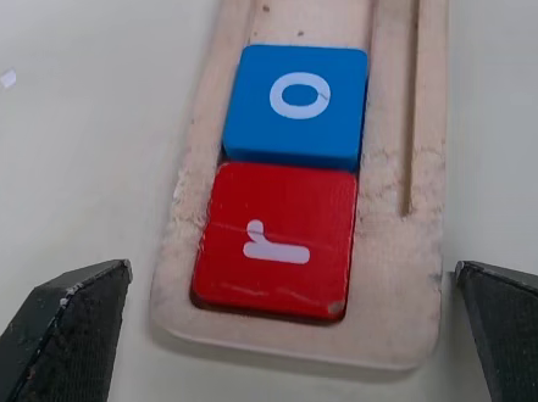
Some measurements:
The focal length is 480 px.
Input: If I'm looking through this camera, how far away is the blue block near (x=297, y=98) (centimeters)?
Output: Approx. 10.8 centimeters.
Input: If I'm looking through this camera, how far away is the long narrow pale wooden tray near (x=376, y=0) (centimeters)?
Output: Approx. 12.3 centimeters.
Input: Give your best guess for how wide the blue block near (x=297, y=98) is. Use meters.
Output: Approx. 0.029 meters.
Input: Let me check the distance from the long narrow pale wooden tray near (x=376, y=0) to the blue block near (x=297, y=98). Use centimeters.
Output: Approx. 4.0 centimeters.
